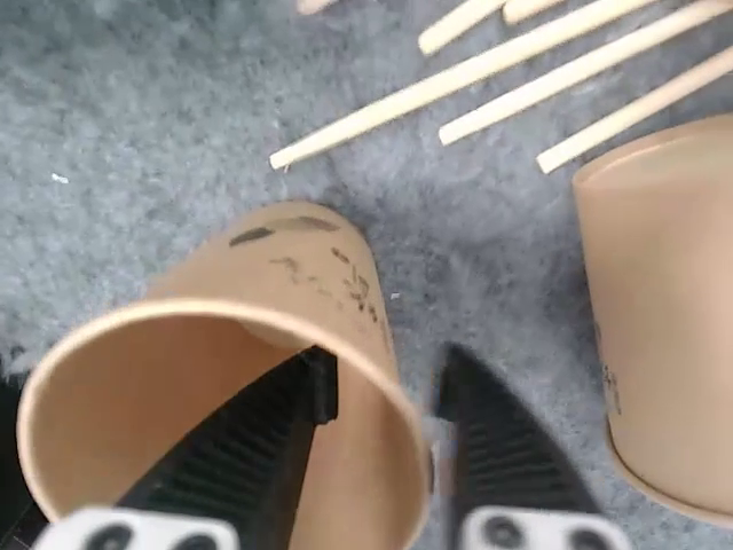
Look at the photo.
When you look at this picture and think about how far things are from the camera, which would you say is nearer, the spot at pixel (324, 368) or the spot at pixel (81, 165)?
spot at pixel (324, 368)
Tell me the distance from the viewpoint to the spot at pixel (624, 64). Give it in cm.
14.5
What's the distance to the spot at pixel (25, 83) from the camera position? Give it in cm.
14.9
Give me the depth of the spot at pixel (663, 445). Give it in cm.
13.1
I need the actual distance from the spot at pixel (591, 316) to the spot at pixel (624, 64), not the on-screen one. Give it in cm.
8.1
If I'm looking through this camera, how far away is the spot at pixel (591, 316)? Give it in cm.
18.0
